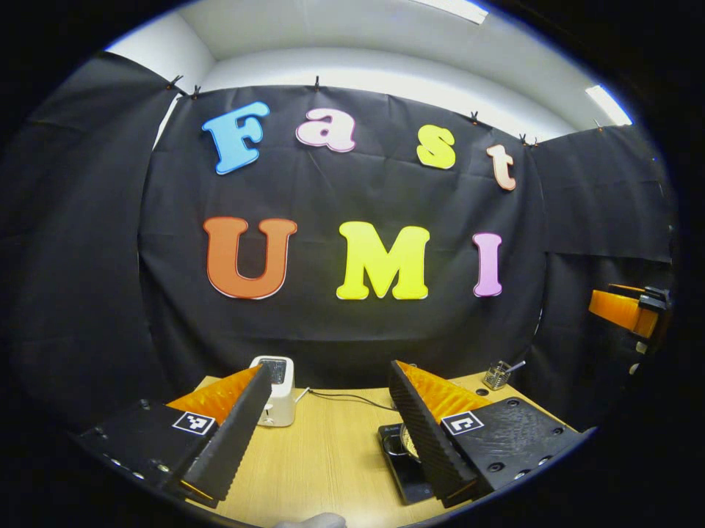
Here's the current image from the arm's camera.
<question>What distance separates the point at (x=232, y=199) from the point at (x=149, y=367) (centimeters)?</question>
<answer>76.0 cm</answer>
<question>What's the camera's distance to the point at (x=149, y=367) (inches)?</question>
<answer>19.8 in</answer>
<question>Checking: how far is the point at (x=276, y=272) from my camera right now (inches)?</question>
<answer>29.8 in</answer>
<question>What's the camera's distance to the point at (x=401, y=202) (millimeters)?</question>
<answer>872 mm</answer>
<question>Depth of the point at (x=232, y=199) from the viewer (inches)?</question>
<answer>28.6 in</answer>
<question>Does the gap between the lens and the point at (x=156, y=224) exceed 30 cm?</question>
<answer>Yes</answer>
